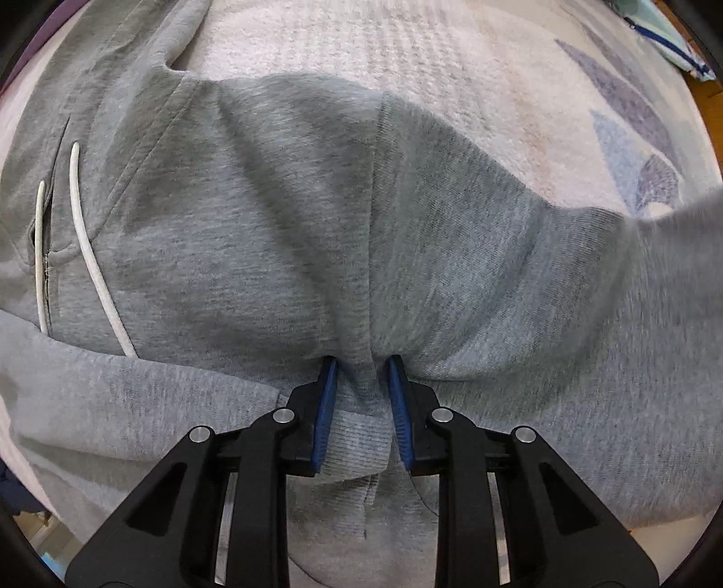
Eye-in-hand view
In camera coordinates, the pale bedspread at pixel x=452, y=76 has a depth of 9.7cm.
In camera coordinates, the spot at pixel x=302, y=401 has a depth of 8.0cm.
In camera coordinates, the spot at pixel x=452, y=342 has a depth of 9.3cm.
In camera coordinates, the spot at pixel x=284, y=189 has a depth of 8.2cm.
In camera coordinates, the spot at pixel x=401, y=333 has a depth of 9.1cm.
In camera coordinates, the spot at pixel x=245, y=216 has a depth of 8.4cm.
